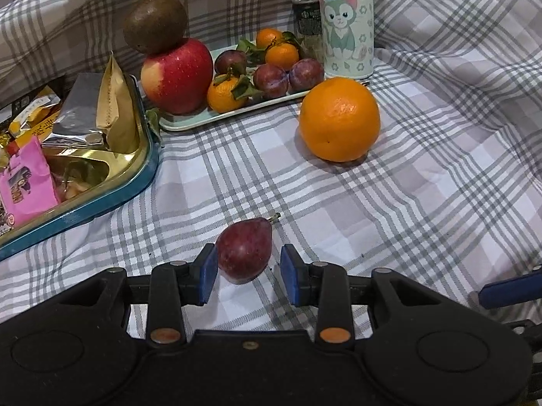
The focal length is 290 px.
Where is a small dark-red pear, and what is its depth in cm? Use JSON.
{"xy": [244, 254], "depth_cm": 17.4}
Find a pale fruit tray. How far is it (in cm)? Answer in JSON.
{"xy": [191, 123], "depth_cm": 28.4}
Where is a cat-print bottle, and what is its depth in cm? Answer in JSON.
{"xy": [343, 8], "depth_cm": 25.8}
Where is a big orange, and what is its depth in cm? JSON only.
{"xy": [340, 119], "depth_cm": 20.3}
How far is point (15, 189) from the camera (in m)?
0.203
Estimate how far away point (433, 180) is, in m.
0.219
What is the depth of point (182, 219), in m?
0.221
